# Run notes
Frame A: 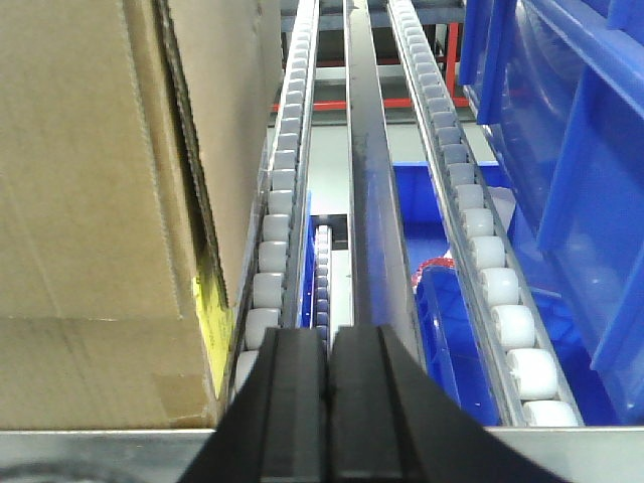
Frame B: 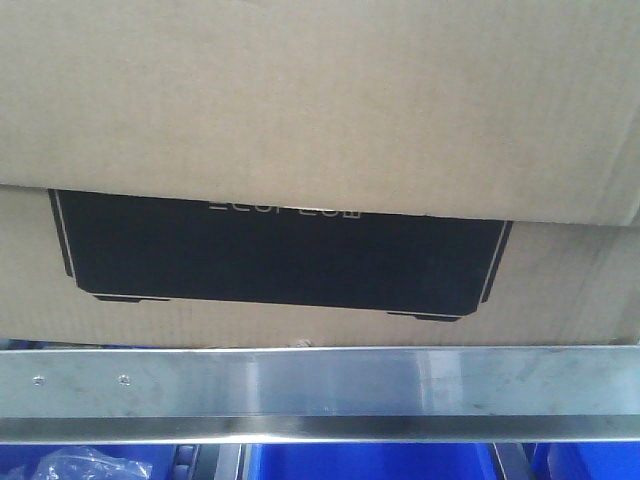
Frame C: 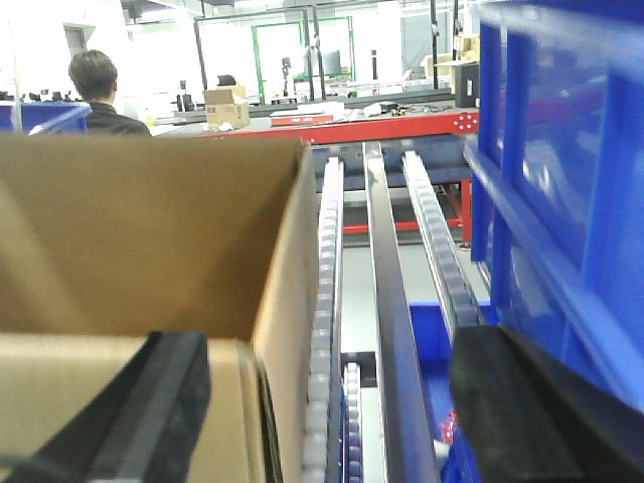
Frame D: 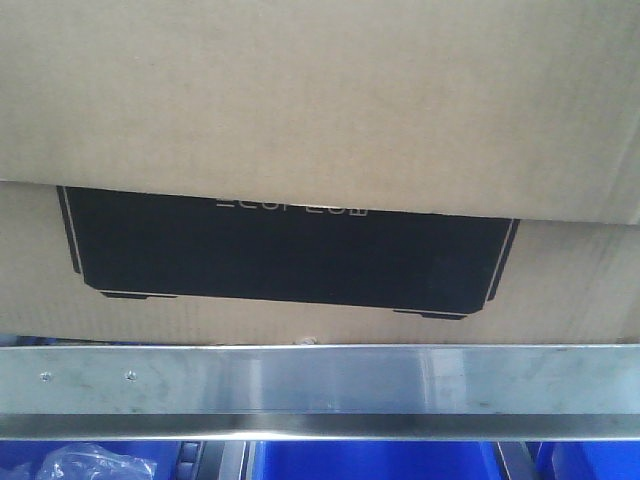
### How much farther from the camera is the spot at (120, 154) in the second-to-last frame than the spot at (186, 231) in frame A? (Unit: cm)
25.0 cm.

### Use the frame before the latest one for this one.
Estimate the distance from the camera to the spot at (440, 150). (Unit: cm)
123.3 cm.

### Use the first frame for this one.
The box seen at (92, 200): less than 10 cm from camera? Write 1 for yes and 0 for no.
0

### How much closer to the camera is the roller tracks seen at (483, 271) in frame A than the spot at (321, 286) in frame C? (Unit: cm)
32.9 cm.

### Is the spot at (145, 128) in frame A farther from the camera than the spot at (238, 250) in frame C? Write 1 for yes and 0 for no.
0

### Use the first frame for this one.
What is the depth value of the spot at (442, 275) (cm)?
76.6 cm.

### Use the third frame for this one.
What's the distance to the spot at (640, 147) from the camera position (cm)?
25.6 cm.

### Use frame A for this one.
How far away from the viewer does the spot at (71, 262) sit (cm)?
19.1 cm.

